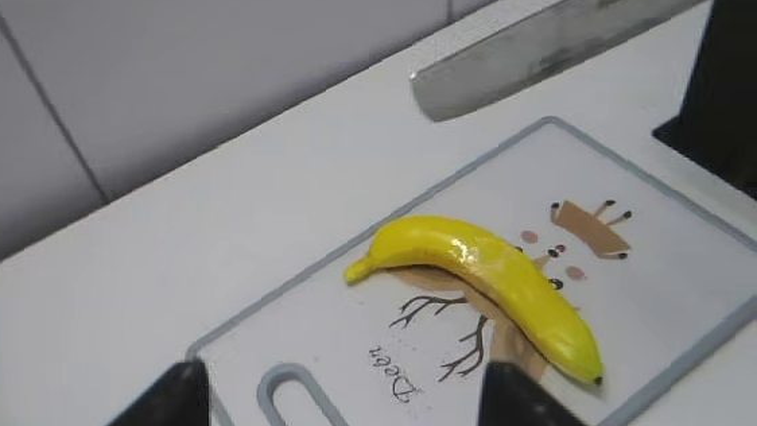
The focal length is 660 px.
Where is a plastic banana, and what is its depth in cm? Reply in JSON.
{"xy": [458, 247], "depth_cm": 46.8}
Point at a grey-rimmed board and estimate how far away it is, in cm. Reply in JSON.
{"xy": [666, 305], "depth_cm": 44.7}
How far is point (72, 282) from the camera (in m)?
0.56
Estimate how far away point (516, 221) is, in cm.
51.4
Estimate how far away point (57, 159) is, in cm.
59.1
